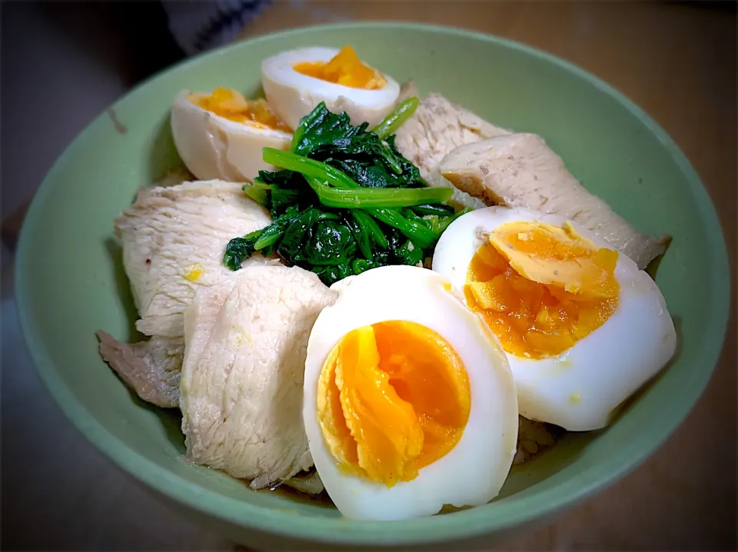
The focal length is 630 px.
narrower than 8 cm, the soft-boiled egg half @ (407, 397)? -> Yes
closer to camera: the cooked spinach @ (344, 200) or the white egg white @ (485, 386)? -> The white egg white
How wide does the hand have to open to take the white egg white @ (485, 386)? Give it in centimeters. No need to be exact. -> 4 cm
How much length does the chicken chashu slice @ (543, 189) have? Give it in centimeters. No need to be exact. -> 6 cm
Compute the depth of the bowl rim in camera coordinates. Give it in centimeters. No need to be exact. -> 12 cm
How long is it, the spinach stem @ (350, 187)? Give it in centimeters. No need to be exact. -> 5 cm
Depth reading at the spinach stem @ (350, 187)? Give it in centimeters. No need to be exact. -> 18 cm
